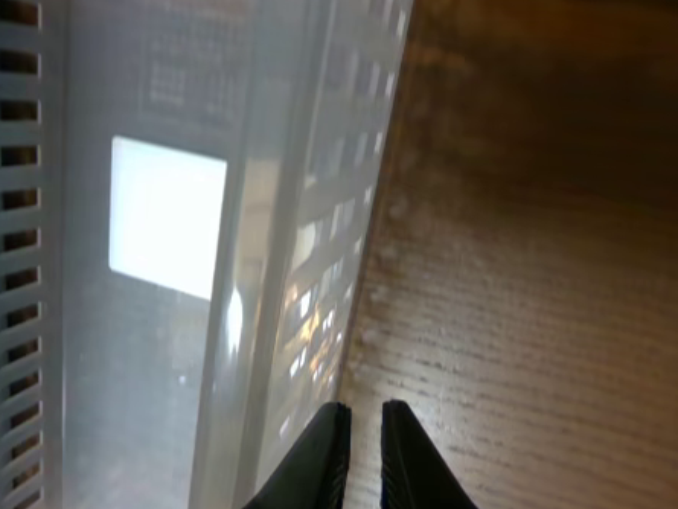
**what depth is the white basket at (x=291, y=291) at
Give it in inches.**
6.0 in or so.

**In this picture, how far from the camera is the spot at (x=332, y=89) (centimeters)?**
13.3 cm from the camera.

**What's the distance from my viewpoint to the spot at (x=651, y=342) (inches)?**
Maybe 5.0 in.

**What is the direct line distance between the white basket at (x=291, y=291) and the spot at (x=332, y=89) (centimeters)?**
roughly 6.0 cm

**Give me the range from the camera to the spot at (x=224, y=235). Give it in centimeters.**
It's roughly 15.2 cm from the lens.

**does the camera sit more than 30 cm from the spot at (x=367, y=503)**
No

